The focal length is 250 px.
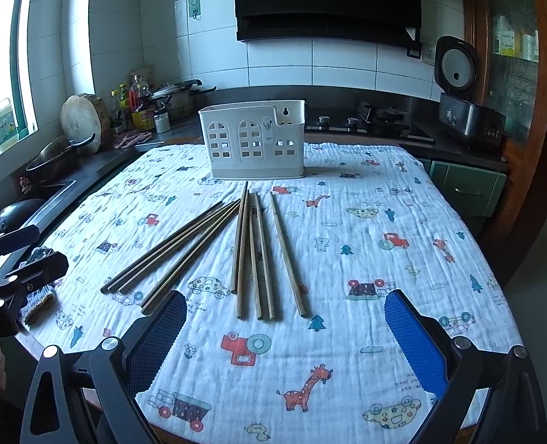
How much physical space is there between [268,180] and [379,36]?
1.012m

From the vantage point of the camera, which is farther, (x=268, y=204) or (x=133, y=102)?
(x=133, y=102)

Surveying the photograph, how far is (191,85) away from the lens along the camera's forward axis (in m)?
1.034

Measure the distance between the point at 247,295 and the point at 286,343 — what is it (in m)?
0.069

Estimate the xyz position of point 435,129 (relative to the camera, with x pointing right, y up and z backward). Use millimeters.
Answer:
(749, 437, -897)

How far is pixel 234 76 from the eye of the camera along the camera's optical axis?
1118 millimetres

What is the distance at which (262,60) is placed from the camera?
1.050 meters

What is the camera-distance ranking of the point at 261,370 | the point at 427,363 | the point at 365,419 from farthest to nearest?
the point at 261,370 → the point at 365,419 → the point at 427,363

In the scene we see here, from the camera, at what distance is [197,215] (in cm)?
37.7

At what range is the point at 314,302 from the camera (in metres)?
0.237

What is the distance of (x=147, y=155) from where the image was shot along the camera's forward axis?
26.22 inches

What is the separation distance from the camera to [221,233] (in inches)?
13.31

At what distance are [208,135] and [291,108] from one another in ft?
0.540

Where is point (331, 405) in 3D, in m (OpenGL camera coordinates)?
(0.045, -0.147, -0.151)

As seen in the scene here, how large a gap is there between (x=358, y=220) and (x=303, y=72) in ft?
3.406

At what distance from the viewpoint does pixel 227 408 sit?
154mm

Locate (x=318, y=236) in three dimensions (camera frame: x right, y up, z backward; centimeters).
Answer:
(6.0, -1.9, -32.0)

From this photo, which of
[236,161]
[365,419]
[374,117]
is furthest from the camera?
[374,117]

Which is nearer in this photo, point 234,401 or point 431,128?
point 234,401

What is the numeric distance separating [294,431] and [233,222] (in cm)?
28.1

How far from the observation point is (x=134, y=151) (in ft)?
2.801

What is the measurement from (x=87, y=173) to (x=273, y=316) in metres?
0.845

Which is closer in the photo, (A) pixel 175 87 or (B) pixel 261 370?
(B) pixel 261 370
